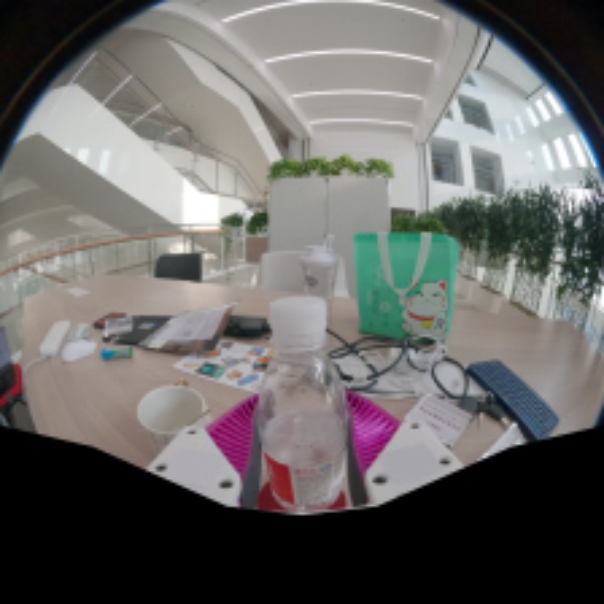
Q1. the depth at the white planter at (330, 206), in metres?
A1. approx. 2.70m

Q2. From the camera, how far is point (489, 333), in metres?
A2. approx. 0.55m

Q3. i need the depth for the white cup-like container at (171, 416)
Give it in metres.
A3. approx. 0.22m

Q4. So how far away from us is the green bag at (411, 279) in this picture, in metres?
A4. approx. 0.48m

